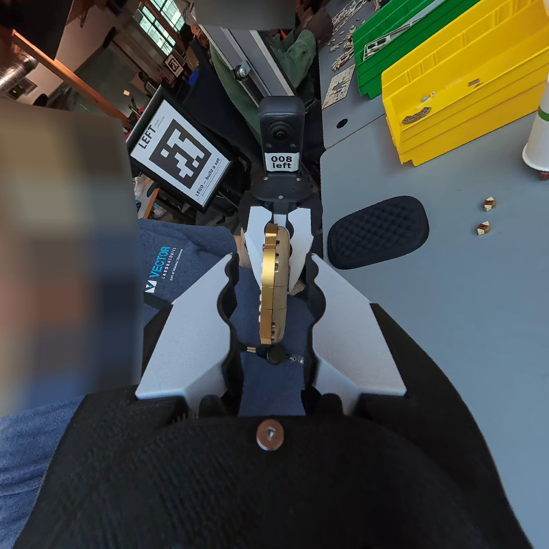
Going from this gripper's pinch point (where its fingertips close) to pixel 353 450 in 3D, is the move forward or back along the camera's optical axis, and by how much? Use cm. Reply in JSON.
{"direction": "back", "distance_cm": 10.5}

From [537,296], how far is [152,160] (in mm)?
922

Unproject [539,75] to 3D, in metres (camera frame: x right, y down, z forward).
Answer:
(0.368, -0.276, 0.319)

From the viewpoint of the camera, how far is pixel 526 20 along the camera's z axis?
0.40 metres

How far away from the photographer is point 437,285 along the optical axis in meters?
0.35

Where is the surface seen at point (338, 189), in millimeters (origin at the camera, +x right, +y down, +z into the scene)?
(161, -215, 579)

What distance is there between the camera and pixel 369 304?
0.303ft

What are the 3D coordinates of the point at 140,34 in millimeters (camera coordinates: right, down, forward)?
(-2846, -5111, 4904)

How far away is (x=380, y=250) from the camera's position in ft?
1.36

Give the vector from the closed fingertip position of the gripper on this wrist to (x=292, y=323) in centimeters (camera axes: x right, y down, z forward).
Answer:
(3.4, 10.4, 27.4)

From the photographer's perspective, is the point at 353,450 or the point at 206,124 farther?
the point at 206,124

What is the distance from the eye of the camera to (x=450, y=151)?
0.43 meters

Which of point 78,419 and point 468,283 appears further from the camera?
point 468,283

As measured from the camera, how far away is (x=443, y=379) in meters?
0.07

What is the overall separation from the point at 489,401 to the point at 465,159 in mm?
384

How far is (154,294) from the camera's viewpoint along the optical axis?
0.35 meters

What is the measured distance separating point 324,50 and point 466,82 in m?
0.81

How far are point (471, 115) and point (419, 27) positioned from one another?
12.83 inches

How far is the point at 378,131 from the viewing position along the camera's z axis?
0.57 m

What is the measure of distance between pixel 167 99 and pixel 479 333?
36.72 inches

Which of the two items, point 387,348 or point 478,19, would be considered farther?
point 478,19

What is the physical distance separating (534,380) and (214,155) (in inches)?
37.12

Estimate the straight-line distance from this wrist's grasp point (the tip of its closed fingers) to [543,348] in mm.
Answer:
337

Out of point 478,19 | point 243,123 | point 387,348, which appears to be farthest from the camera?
point 243,123

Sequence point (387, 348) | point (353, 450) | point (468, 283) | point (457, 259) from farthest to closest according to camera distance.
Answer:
point (457, 259) → point (468, 283) → point (387, 348) → point (353, 450)

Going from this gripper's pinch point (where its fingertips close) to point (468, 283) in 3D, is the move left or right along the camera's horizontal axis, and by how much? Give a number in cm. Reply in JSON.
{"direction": "right", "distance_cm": 27.9}

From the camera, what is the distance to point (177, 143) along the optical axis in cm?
75.3
